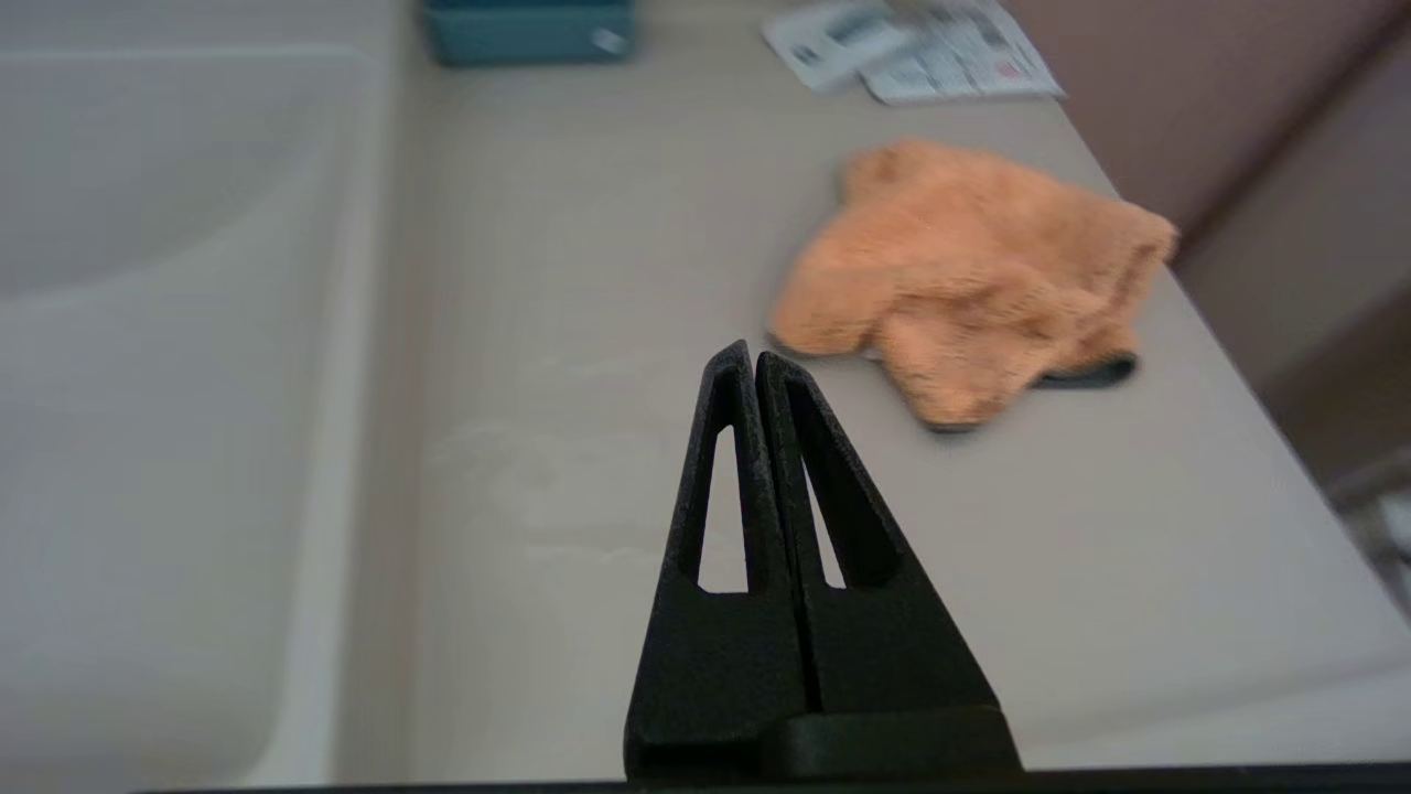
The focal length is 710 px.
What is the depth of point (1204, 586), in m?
0.277
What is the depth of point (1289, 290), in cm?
61.7
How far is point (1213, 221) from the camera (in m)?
0.674
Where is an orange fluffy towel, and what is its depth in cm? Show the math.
Location: (977, 268)
Edge pixels: (815, 238), (1134, 352)
Size in pixels = sqrt((1134 - 815)^2 + (352 - 238)^2) = 339 px
Actual size ≈ 14.9 cm
Depth = focal length * actual size / size in pixels = 710 * 14.9 / 339 = 31.2 cm
